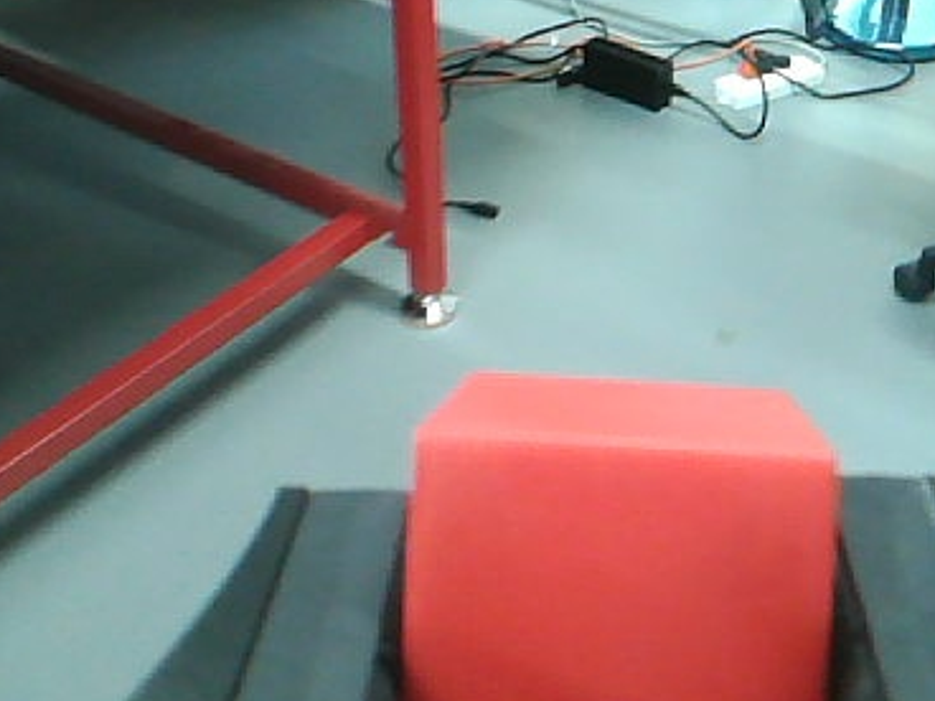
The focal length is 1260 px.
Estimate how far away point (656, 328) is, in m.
1.688
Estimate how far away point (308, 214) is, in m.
1.895
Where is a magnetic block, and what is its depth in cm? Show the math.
Pixel: (626, 539)
Edges: (404, 607), (830, 633)
Size in pixels = √((830 - 404)² + (633 - 607)²) = 427 px
True size ≈ 3.2 cm
Distance = focal length × true size / size in pixels = 1260 × 3.2 / 427 = 9.4 cm
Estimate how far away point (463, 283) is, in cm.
176.2
